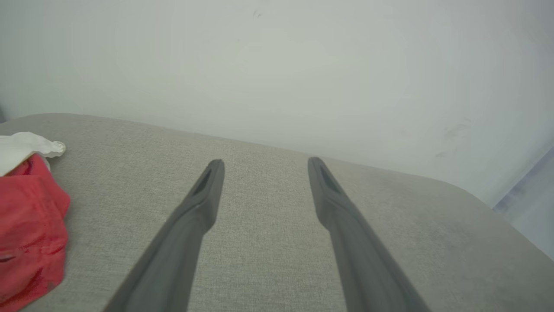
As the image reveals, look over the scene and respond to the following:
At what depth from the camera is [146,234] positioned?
21.9 cm

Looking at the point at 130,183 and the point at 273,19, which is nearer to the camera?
the point at 130,183

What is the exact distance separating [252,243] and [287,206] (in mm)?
85

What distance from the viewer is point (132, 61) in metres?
0.517

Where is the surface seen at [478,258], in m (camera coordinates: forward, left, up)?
(0.326, -0.329, -0.178)

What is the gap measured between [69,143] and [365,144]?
728 mm

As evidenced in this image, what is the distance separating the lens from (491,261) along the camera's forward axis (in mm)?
330

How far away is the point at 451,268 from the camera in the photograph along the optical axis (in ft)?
0.954

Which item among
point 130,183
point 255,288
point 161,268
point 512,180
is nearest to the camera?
point 161,268

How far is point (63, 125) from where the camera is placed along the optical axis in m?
0.357

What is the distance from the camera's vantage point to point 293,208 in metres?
0.310

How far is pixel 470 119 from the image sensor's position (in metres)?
0.711

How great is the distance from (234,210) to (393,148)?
0.649m

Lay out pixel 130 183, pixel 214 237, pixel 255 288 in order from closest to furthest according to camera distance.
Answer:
pixel 255 288 < pixel 214 237 < pixel 130 183

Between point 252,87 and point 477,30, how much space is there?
0.663 m

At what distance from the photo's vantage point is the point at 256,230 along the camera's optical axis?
261 mm

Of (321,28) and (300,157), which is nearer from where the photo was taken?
(300,157)

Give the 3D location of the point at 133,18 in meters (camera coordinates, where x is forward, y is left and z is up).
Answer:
(0.474, 0.326, 0.299)

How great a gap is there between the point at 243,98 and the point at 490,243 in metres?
0.619

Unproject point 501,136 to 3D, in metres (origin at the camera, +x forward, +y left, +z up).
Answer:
(0.765, -0.856, 0.046)

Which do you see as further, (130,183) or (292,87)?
(292,87)

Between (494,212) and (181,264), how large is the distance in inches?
29.29

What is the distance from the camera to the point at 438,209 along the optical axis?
42.7cm
